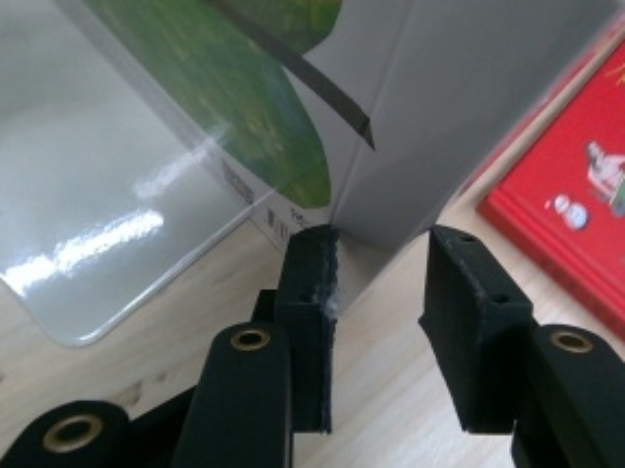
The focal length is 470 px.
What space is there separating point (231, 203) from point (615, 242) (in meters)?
0.136

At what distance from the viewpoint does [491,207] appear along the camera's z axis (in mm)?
164

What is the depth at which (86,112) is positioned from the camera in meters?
0.166

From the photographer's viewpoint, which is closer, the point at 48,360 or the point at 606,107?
the point at 48,360

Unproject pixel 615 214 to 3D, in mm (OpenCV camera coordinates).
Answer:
(111, -7, 166)

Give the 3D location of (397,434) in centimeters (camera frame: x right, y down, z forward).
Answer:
(2.6, 6.0, 14.1)

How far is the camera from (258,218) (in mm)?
156

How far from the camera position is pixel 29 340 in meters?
0.139

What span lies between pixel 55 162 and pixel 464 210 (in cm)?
14.1

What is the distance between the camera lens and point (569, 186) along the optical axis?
0.168 metres

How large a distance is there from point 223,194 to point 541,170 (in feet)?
0.377

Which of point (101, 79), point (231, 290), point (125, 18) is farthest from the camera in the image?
point (101, 79)

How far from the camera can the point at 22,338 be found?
0.139 m

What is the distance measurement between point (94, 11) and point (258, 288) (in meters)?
0.103

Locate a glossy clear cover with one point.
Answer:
(75,190)

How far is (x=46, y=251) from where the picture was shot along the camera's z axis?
0.148 metres

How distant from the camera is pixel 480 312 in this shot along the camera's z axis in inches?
2.88

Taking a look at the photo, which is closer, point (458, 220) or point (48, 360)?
point (48, 360)

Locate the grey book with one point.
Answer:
[456,92]
